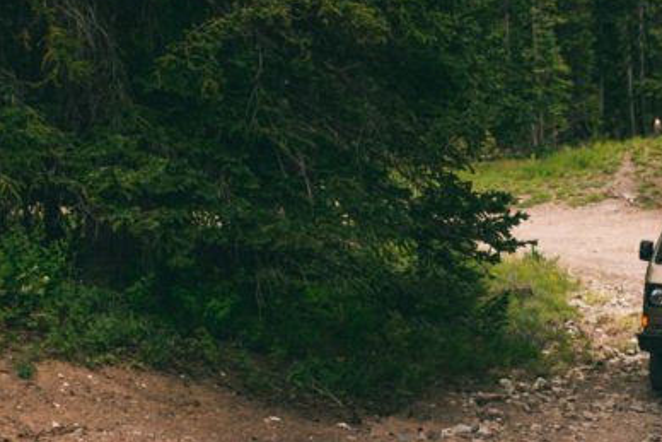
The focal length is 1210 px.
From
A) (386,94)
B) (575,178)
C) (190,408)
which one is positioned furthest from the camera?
(575,178)

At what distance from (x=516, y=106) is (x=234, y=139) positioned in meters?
3.30

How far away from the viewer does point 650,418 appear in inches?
534

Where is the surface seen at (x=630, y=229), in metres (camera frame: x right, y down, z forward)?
(7.77, 0.22, 31.29)

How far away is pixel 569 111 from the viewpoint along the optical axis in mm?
71621

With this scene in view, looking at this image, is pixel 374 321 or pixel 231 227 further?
pixel 374 321

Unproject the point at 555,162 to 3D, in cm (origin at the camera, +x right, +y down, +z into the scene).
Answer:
(753, -194, 4040)

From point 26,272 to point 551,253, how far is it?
17.4 metres

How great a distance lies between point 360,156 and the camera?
45.1ft

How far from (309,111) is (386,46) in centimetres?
115

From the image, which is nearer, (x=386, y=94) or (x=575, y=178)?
(x=386, y=94)

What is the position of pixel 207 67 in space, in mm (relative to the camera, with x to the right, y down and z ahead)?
(-1271, -1582, 12469)

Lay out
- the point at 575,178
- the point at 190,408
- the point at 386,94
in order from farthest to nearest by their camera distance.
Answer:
the point at 575,178, the point at 386,94, the point at 190,408

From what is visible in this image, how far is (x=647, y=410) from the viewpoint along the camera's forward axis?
45.7ft

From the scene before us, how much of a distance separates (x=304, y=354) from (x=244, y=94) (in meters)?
3.00

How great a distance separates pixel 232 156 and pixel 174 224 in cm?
103

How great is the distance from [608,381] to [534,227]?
58.5 ft

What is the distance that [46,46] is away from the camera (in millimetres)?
13088

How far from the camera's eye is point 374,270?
12.9 metres

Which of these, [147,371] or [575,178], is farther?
[575,178]

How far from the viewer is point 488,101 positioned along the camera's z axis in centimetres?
1417

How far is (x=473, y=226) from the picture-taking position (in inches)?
568

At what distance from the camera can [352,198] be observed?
13236 millimetres
